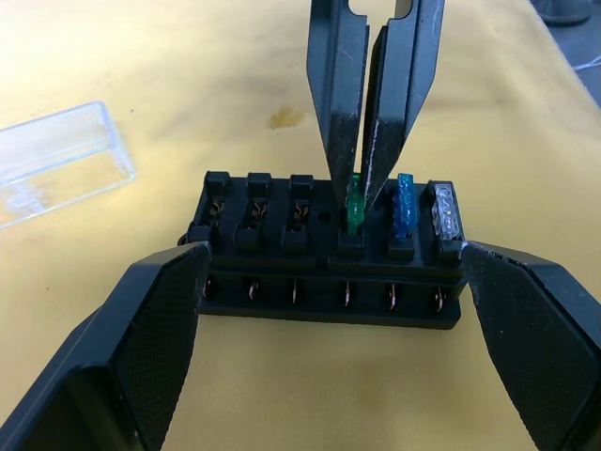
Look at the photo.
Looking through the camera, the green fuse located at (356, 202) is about 105 mm away.
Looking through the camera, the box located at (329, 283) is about 111 mm away.
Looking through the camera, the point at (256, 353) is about 115 mm away.
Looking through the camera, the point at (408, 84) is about 91 mm away.
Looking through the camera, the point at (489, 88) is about 189 mm away.
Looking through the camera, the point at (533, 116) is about 176 mm away.
